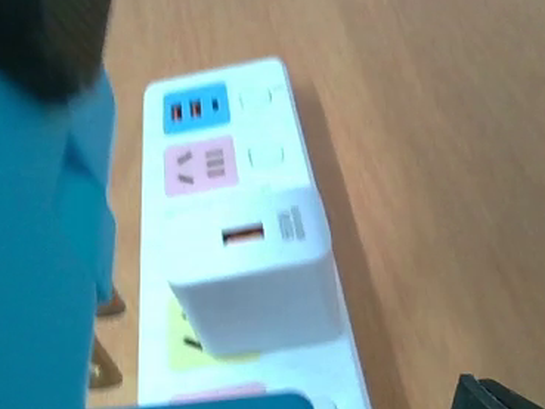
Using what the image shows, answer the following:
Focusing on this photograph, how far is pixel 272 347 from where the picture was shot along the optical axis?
20.1 cm

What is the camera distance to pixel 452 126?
30.9 cm

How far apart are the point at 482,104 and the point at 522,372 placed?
0.150 m

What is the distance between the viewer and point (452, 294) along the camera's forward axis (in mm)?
245

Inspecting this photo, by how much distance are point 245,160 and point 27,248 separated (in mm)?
216

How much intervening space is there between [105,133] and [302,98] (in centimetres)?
26.6

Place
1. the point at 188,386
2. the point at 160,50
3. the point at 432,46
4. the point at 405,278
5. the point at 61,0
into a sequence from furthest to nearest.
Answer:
the point at 160,50 → the point at 432,46 → the point at 405,278 → the point at 188,386 → the point at 61,0

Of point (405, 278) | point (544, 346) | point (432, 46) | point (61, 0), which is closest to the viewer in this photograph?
point (61, 0)

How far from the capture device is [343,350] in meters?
0.202

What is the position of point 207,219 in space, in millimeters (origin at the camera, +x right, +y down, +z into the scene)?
(-20, 5, 179)

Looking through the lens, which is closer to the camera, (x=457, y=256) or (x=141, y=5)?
(x=457, y=256)

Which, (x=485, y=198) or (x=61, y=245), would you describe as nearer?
(x=61, y=245)

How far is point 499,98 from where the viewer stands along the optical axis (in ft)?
1.043

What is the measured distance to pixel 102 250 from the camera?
72 mm

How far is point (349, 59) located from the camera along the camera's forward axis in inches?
13.98

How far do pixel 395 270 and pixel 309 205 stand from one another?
9.3cm

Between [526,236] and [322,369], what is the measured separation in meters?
0.118

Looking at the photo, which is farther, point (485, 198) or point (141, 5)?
point (141, 5)

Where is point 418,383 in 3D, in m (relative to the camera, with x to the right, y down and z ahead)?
(0.054, 0.067, 0.223)

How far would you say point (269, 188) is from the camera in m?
0.254

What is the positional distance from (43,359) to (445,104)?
0.975 feet

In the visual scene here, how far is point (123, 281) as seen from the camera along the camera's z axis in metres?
0.267

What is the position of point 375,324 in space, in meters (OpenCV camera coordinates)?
(0.041, 0.048, 0.240)
